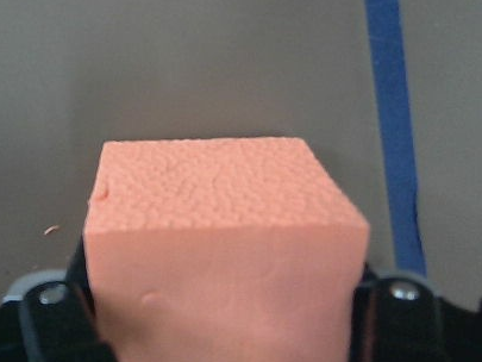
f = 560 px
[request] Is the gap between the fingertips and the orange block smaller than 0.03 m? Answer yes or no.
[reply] No
